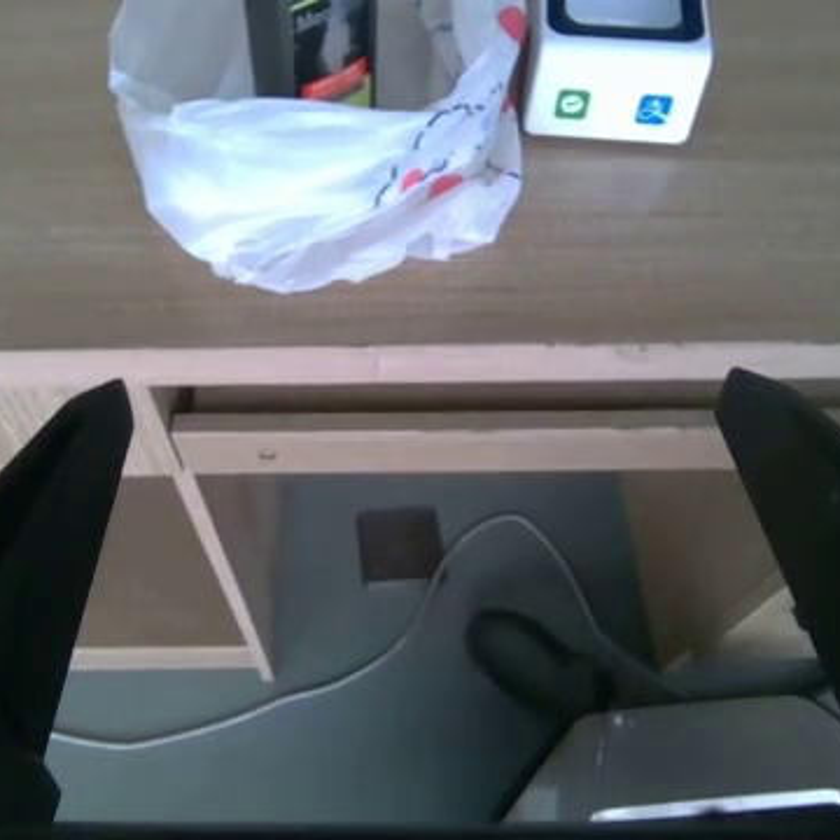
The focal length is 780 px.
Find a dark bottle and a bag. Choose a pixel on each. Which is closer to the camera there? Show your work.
Dark bottle: at (311, 50), depth ≈ 35.6 cm
Bag: at (306, 190), depth ≈ 31.8 cm
Depths: 31.8 < 35.6
Answer: bag
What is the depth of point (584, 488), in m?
1.04
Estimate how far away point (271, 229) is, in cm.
33.0
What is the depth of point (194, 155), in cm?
31.5
